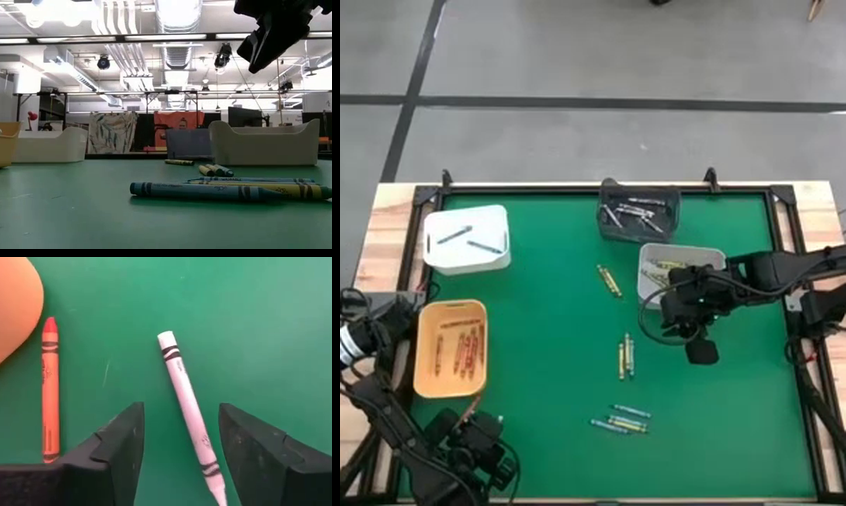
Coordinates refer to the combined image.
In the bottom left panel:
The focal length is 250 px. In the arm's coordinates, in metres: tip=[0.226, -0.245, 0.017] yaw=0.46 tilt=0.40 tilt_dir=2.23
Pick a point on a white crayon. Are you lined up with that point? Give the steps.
White crayon: pixel (189, 408)
Spot straight below the gripper: (182, 409)
Offset right in the picture ≈ 0.004 m
Offset up in the picture ≈ 0.000 m
Picture right, in the arm's axes = (cos(yaw), sin(yaw)) = (cos(0.46), sin(0.46)) = (0.896, 0.444)
Picture up, in the arm's axes = (-sin(yaw), cos(yaw)) = (-0.444, 0.896)
Move = offset right × picture right + offset up × picture up = 0.004 × (0.896, 0.444) + 0.000 × (-0.444, 0.896) = (0.004, 0.002) m
Goal = tip + move = (0.226, -0.245) + (0.004, 0.002) = (0.230, -0.243) m
Length of the move = √(0.004² + 0.002²) = 0.004 m
Lined up (within 0.02 m)? 0.004 < 0.02, so yes
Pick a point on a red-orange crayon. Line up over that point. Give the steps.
Red-orange crayon: pixel (49, 386)
Spot straight below the gripper: (182, 409)
Offset right in the picture ≈ -0.071 m
Offset up in the picture ≈ 0.012 m
Picture right, in the arm's axes = (cos(yaw), sin(yaw)) = (cos(0.46), sin(0.46)) = (0.896, 0.444)
Picture up, in the arm's axes = (-sin(yaw), cos(yaw)) = (-0.444, 0.896)
Move = offset right × picture right + offset up × picture up = -0.071 × (0.896, 0.444) + 0.012 × (-0.444, 0.896) = (-0.069, -0.021) m
Goal = tip + move = (0.226, -0.245) + (-0.069, -0.021) = (0.157, -0.266) m
Length of the move = √((-0.069)² + (-0.021)²) = 0.072 m
Lined up before the move (within 0.02 m)? 0.072 ≥ 0.02, so no
